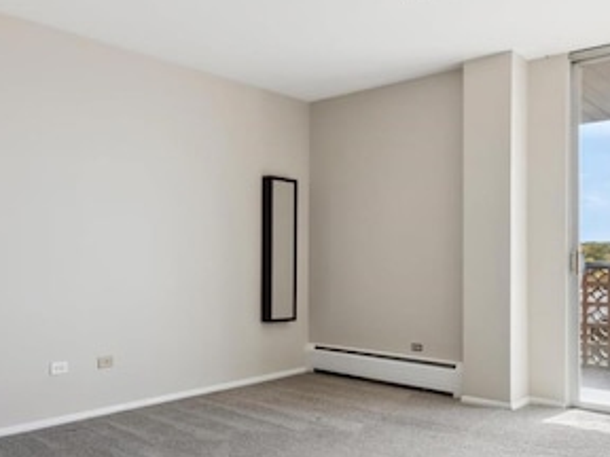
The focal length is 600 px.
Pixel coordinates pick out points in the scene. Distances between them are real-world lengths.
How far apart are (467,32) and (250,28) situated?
1452mm

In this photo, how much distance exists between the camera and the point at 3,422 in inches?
135

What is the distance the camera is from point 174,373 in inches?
180

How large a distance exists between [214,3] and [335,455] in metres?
2.75

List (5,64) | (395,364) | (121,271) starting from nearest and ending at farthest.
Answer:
(5,64), (121,271), (395,364)

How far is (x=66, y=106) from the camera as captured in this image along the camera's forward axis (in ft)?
12.9

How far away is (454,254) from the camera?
514cm

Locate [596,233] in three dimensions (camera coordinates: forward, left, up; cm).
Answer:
(482, -209, -6)

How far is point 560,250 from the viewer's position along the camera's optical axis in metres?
4.79

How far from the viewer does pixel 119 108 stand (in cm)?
428

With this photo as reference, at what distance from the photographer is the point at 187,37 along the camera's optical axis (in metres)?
4.17

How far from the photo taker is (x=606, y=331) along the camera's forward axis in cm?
478

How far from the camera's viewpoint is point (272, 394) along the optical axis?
4813 mm

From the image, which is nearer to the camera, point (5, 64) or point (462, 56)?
point (5, 64)

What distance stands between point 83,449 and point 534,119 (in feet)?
13.2

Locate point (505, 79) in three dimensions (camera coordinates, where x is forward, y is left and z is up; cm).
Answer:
(478, -142, 108)

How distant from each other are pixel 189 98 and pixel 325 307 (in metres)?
2.37

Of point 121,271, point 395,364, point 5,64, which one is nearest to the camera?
point 5,64

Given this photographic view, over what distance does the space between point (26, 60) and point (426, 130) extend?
10.6 feet

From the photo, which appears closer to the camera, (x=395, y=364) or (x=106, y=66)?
(x=106, y=66)

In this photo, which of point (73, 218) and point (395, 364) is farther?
point (395, 364)

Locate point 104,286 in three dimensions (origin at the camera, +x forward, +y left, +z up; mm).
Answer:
(4107, 1448, -419)

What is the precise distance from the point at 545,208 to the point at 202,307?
2741 mm
